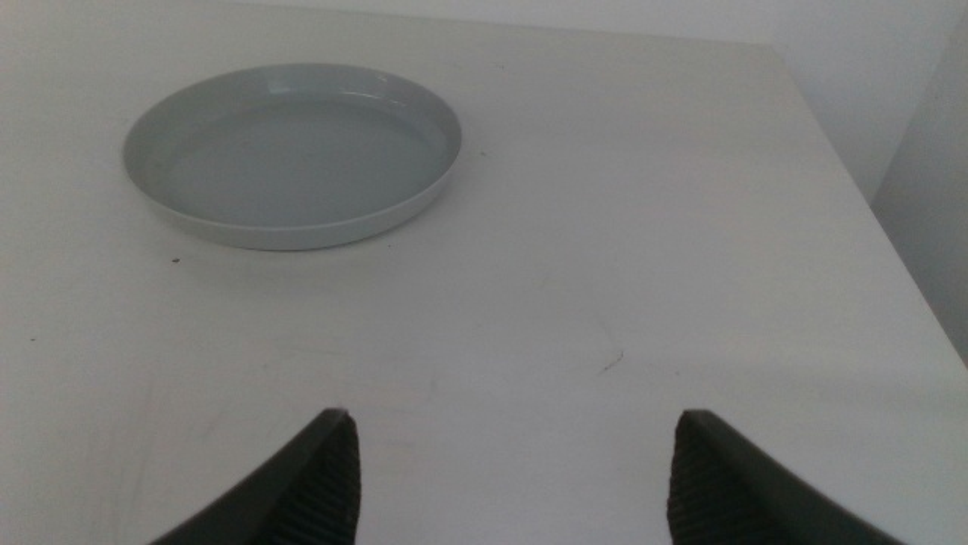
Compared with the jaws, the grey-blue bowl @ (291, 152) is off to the left.
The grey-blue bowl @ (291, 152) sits 0.412 m from the camera.
